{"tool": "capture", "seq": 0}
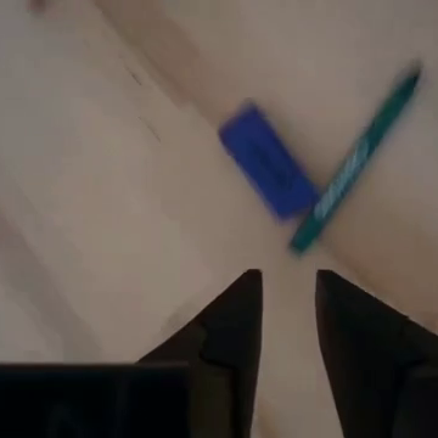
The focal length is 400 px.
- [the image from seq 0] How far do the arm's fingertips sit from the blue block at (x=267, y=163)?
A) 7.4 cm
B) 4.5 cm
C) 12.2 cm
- A)
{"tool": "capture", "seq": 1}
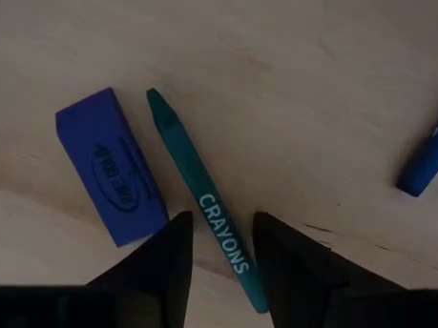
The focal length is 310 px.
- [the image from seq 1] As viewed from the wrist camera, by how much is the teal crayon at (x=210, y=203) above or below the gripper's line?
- 1.0 cm up
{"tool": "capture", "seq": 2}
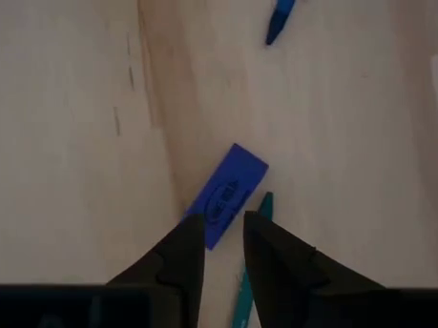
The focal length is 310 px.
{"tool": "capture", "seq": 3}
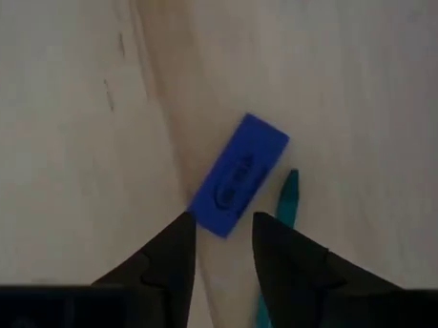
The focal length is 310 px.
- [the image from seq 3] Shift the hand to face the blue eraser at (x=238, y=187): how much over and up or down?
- 0.5 cm to the right, 0.7 cm up
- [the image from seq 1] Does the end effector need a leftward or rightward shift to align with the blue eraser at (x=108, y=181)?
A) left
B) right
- A)
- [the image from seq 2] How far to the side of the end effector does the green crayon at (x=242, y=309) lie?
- 1.1 cm to the right
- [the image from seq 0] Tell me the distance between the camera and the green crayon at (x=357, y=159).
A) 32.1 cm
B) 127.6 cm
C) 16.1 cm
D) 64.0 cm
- C)
